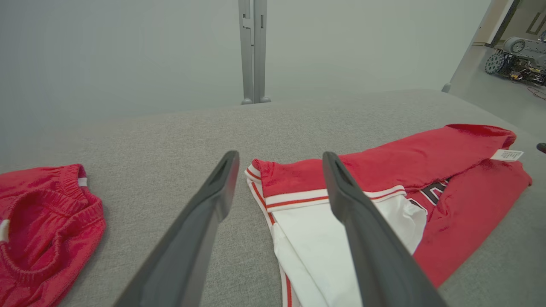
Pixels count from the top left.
[request] Which one is farther, camera-wise: the spot at pixel (297, 123) or the spot at pixel (364, 247)?
[reply] the spot at pixel (297, 123)
[request] The spot at pixel (331, 68) is how far from the camera?
[reply] roughly 31.5 inches
[request] Roughly how far is the spot at pixel (347, 207) from the spot at pixel (297, 123) in the actual scene?
[reply] roughly 12.6 inches
[request] does the camera sit more than 6.2 inches from the spot at pixel (347, 207)
(Y/N)
[reply] N
[request] Depth of the spot at pixel (188, 20) from the viewer?
[reply] roughly 22.7 inches
[request] What distance is the spot at pixel (147, 198) from the camera at?
[reply] roughly 9.8 inches
[request] Work out how far the spot at pixel (382, 43) is from the camera's viewpoint.
[reply] roughly 31.3 inches
